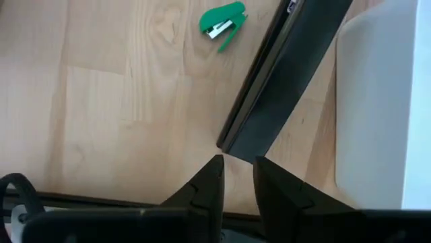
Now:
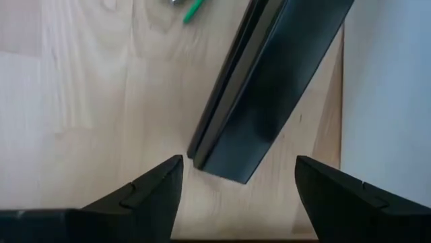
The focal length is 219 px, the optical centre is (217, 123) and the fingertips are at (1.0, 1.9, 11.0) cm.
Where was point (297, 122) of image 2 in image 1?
[300, 123]
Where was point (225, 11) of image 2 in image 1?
[247, 44]
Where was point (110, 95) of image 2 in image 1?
[165, 101]
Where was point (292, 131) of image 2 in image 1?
[295, 131]
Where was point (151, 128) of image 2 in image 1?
[192, 124]
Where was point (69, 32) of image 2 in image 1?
[142, 58]
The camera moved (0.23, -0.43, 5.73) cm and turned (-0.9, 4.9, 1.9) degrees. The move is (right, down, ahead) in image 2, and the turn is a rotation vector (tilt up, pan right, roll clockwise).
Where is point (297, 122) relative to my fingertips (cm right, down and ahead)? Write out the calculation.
In image 1: (300, 123)
Lens distortion: small
Without the rotation = (300, 123) rotated by (0.9, -4.9, -1.9) degrees = (279, 117)
Shift in x = 279 - 297 = -18 px
Pixels from centre = 279 - 217 = 62 px
Depth = (focal length × move right - pixels from centre × move ahead) / shift = (219 × 0.23 - 62 × 5.73) / (-18) = (50.37 - 355.26) / (-18) = -304.89 / (-18) = 16.9 cm
Right of the camera = (x - centre x) × depth / focal length = (297 - 217) × 16.9 / 219 = 6.2 cm
Down from the camera = (y - centre y) × depth / focal length = (122 - 123) × 16.9 / 219 = -0.1 cm
Offset = (right, down, depth) - fingertips = (6.2, -0.1, 16.9) - (1.0, 1.9, 11.0) = (5.2, -2.0, 5.9) cm
Would the fingertips close on that exact spot? no
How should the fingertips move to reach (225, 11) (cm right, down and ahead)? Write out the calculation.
In image 1: (247, 44)
Lens distortion: small
Without the rotation = (247, 44) rotated by (0.9, -4.9, -1.9) degrees = (226, 40)
Shift in y = 40 - 11 = 29 px
Pixels from centre = 40 - 123 = -83 px
Depth = (focal length × move down - pixels from centre × move ahead) / shift = (219 × (-0.43) - (-83) × 5.73) / 29 = (-94.17 - (-475.59)) / 29 = 381.42 / 29 = 13.2 cm
Right of the camera = (x - centre x) × depth / focal length = (225 - 217) × 13.2 / 219 = 0.5 cm
Down from the camera = (y - centre y) × depth / focal length = (11 - 123) × 13.2 / 219 = -6.8 cm
Offset = (right, down, depth) - fingertips = (0.5, -6.8, 13.2) - (1.0, 1.9, 11.0) = (-0.5, -8.7, 2.2) cm
Would the fingertips close on that exact spot? no
